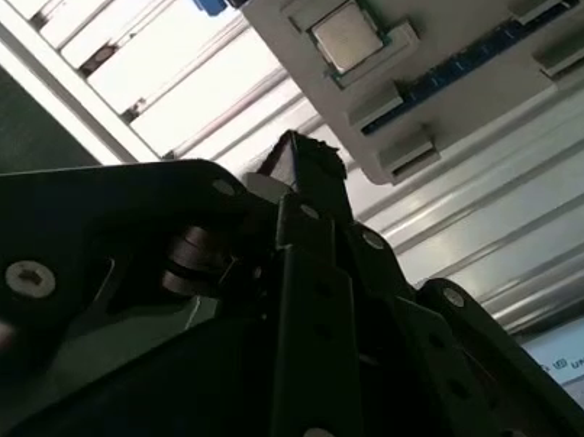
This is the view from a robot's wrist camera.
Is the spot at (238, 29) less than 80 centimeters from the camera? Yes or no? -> yes
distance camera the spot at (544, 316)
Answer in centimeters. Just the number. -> 46.7
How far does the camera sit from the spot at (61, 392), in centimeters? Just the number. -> 7.3
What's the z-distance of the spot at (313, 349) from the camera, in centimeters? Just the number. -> 8.1
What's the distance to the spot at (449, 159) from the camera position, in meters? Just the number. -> 0.396
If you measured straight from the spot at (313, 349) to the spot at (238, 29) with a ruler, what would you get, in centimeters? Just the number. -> 30.3
